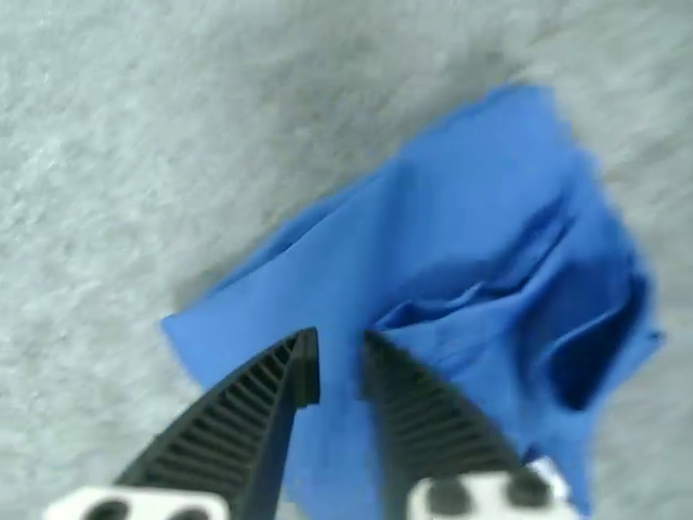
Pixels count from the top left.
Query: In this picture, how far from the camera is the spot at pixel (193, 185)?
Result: 21.0 centimeters
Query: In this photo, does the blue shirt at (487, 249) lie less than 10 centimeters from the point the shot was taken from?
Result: no
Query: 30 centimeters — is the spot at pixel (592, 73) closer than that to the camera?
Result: yes
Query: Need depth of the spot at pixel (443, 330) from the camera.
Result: 19.6 centimeters
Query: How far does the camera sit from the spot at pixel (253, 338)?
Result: 20.5 centimeters
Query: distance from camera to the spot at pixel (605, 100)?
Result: 20.1 centimeters
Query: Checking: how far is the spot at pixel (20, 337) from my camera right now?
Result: 21.7 centimeters
